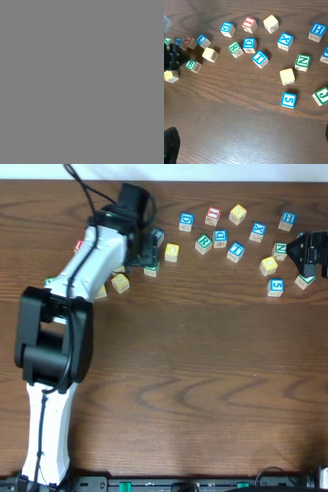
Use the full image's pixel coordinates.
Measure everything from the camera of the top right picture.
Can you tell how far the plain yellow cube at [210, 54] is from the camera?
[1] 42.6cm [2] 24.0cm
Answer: [1] 42.6cm
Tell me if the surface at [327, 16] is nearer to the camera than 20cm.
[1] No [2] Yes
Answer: [1] No
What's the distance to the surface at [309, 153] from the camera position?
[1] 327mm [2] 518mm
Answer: [1] 327mm
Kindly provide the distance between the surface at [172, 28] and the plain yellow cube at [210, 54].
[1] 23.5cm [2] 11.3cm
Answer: [1] 23.5cm
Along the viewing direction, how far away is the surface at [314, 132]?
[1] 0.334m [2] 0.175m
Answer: [1] 0.334m
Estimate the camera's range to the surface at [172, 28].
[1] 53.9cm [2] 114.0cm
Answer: [1] 53.9cm
